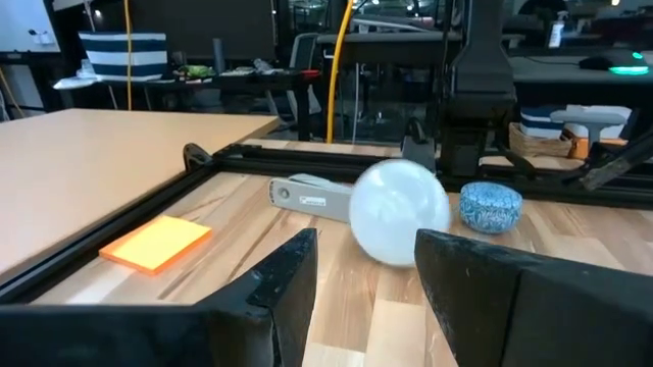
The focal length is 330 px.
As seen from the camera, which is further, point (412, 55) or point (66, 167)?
point (412, 55)

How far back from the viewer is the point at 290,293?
67 mm

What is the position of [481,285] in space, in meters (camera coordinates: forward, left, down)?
(0.073, -0.034, 0.022)

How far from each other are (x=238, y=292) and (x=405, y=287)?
0.790ft

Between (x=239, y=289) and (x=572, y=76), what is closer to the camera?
(x=239, y=289)

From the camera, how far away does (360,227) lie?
11.50 inches

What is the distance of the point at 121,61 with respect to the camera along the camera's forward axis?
6.005 ft

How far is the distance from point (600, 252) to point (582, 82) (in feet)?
1.587

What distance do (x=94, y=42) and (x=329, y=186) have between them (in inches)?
82.81

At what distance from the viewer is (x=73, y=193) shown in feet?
1.522

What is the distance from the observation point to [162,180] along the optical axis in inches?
19.89

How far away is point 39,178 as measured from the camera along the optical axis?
51.2 cm

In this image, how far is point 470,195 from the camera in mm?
355

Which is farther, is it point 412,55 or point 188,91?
point 188,91

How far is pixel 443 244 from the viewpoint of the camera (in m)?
0.090

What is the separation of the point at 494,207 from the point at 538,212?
0.104 meters

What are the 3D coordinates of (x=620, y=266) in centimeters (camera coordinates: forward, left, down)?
(30.2, -27.0, 7.4)

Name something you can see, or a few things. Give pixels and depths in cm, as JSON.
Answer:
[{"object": "white lightbulb", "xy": [397, 212], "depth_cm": 27.8}]
